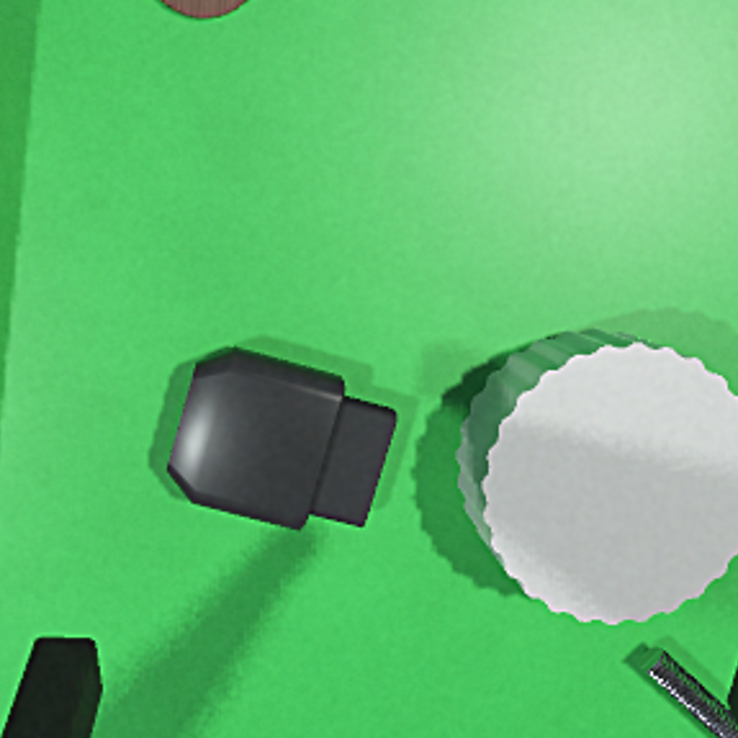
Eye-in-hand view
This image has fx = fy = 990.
At what distance from the camera does the bolt located at (698,703) appear?
[1] 20.1 cm
[2] 10.4 cm
[3] 5.3 cm
[4] 2.8 cm
[1]
Check whether the distance from the camera to the plug located at (279,441) exceeds 11 cm.
[1] No
[2] Yes
[2]
What's the straight distance from the cap located at (610,474) over to the bolt located at (698,703)?
[1] 8.3 cm
[2] 5.9 cm
[2]
At what distance from the camera does the spot at (687,428) appear?
[1] 8.1 cm
[2] 17.6 cm
[2]
I'd like to know the distance between the plug located at (279,441) and the spot at (99,11).
[1] 8.2 cm
[2] 2.1 cm
[3] 4.2 cm
[4] 1.1 cm
[1]
Estimate depth: the spot at (99,11).
[1] 17.2 cm
[2] 8.6 cm
[1]
Camera-to-spot at (127,482) range?
[1] 27.5 cm
[2] 18.6 cm
[2]
